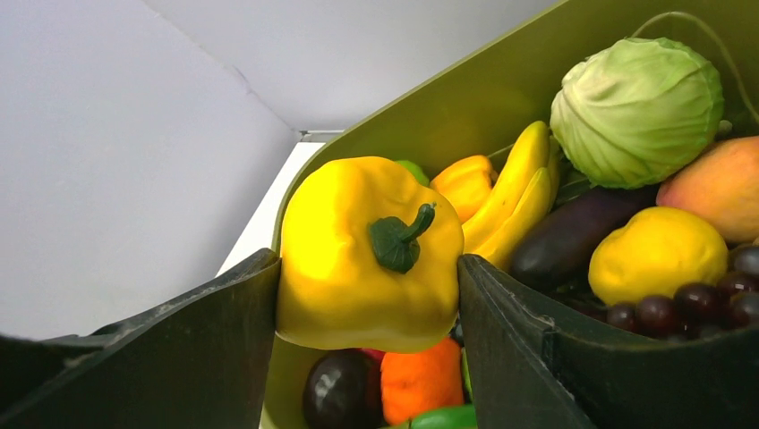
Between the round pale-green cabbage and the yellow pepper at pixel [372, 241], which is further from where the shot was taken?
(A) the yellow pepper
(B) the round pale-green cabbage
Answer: (B) the round pale-green cabbage
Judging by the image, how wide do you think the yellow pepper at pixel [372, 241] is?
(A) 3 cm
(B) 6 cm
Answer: (B) 6 cm
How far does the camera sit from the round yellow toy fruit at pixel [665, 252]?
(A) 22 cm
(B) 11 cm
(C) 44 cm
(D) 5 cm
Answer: (A) 22 cm
